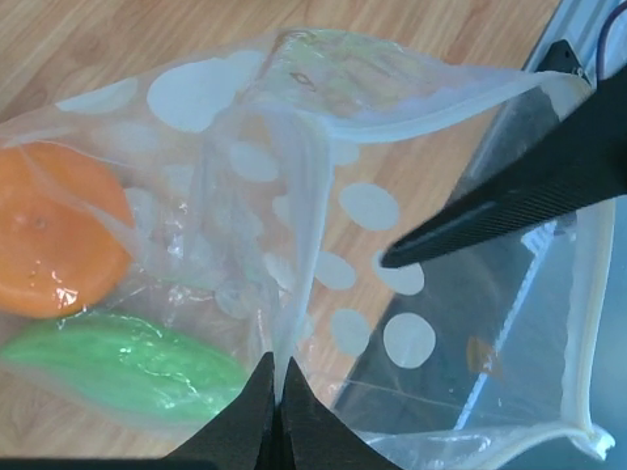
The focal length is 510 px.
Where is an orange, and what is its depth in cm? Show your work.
Position in the image: (12, 233)
Edge pixels: (26, 145), (26, 316)
Span in pixels = 316 − 145 = 171 px
Actual span ≈ 7.7 cm
Depth = focal length × actual span ÷ span in pixels = 510 × 7.7 ÷ 171 = 23.0 cm
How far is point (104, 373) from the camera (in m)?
0.245
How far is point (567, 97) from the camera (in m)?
0.403
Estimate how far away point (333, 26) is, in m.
0.343
